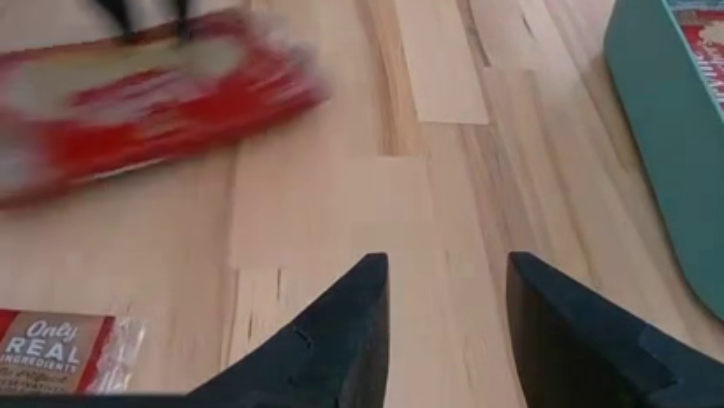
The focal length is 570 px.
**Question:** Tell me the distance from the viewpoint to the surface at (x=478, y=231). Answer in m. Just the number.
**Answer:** 0.264

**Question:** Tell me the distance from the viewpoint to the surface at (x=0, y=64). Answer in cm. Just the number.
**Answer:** 27.4

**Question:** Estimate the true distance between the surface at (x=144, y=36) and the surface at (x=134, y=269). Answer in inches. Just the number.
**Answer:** 5.1

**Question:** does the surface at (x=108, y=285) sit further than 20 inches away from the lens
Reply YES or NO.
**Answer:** NO

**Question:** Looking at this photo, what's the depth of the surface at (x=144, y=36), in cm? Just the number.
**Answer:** 29.7

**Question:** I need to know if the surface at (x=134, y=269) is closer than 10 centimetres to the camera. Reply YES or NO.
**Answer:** NO

